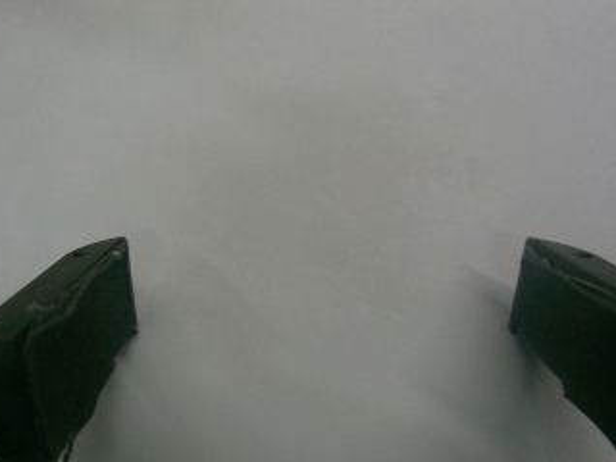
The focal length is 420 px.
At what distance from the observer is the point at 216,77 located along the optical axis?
13.5cm

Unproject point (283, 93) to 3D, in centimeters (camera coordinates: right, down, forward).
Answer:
(-0.8, -4.4, 13.4)

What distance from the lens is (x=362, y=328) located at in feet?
0.339

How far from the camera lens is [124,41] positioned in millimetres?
142

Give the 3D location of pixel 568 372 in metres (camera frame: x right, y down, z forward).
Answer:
(0.046, 0.025, 0.075)

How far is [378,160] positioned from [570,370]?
7.1 centimetres

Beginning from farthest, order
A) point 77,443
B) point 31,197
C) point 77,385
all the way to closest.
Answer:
point 31,197
point 77,443
point 77,385

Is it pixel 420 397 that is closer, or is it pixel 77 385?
pixel 77 385

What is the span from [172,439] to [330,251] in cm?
5.7

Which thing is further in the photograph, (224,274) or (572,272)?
(224,274)

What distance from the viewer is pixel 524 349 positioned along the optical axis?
0.103 metres

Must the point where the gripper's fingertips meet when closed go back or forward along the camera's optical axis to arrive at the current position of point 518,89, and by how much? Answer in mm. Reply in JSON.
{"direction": "forward", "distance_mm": 25}

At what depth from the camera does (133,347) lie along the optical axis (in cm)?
9.8

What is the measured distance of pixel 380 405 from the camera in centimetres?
9.5

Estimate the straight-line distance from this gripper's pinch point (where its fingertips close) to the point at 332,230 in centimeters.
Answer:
0.8

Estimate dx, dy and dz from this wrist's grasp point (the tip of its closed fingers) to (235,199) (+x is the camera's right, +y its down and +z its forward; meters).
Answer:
(-0.023, -0.015, 0.003)

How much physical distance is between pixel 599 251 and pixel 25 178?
15.9 centimetres

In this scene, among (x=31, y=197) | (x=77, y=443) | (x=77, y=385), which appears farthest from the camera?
(x=31, y=197)

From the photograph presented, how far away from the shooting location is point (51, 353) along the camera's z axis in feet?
0.192

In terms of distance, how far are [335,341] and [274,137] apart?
6.2 centimetres

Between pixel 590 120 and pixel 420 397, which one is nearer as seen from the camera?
pixel 420 397

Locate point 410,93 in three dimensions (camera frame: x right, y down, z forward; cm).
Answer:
(3.3, -4.4, 13.5)

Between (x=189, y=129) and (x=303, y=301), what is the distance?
0.063 m

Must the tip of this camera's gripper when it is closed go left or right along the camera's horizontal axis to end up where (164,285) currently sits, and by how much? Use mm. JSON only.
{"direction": "left", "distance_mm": 40}

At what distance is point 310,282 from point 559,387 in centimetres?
6.3

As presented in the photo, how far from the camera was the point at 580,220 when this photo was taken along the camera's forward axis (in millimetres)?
116

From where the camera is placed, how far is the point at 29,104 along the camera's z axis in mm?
127
